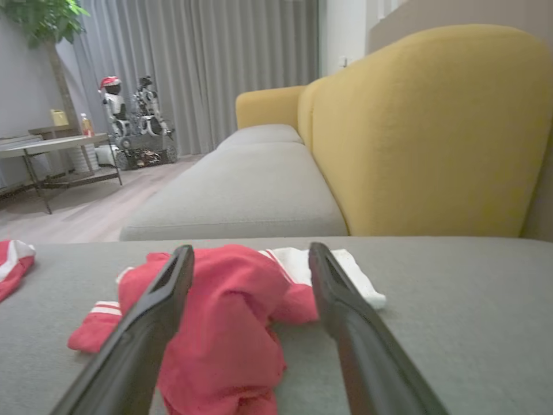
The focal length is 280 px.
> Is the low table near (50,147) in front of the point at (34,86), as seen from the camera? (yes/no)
yes
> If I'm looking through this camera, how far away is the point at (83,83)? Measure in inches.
140.9 in
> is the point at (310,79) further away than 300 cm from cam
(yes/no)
yes
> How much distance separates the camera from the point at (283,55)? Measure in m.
3.484 m
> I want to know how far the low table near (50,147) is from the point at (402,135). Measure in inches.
84.2 in
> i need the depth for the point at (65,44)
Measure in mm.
3237 mm
